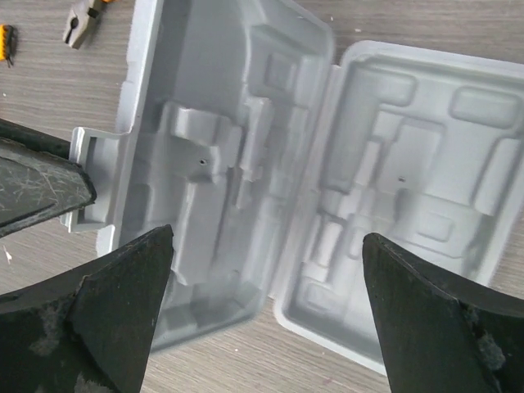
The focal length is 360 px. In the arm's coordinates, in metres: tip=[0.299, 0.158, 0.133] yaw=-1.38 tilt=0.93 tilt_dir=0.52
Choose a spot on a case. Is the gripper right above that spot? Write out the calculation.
Case: at (282, 151)
Going straight down, the gripper lands at: (332, 218)
Offset right in the image ≈ -0.022 m
Offset up in the image ≈ 0.045 m
Image right, in the arm's axes = (cos(yaw), sin(yaw)) = (cos(-1.38), sin(-1.38)) = (0.190, -0.982)
Image up, in the arm's axes = (-sin(yaw), cos(yaw)) = (0.982, 0.190)
Move = offset right · image right + offset up · image up = -0.022 · (0.190, -0.982) + 0.045 · (0.982, 0.190) = (0.040, 0.030) m
Target = tip + move = (0.299, 0.158) + (0.040, 0.030) = (0.339, 0.188) m
Length of the move = √(0.040² + 0.030²) = 0.050 m
Lined up (within 0.02 m)? 0.050 ≥ 0.02, so no
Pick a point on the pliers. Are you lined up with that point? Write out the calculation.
Pliers: at (81, 26)
Going straight down, the gripper lands at: (332, 218)
Offset right in the image ≈ -0.234 m
Offset up in the image ≈ 0.172 m
Image right, in the arm's axes = (cos(yaw), sin(yaw)) = (cos(-1.38), sin(-1.38)) = (0.190, -0.982)
Image up, in the arm's axes = (-sin(yaw), cos(yaw)) = (0.982, 0.190)
Move = offset right · image right + offset up · image up = -0.234 · (0.190, -0.982) + 0.172 · (0.982, 0.190) = (0.124, 0.262) m
Target = tip + move = (0.299, 0.158) + (0.124, 0.262) = (0.423, 0.420) m
Length of the move = √(0.124² + 0.262²) = 0.290 m
Lined up (within 0.02 m)? 0.290 ≥ 0.02, so no
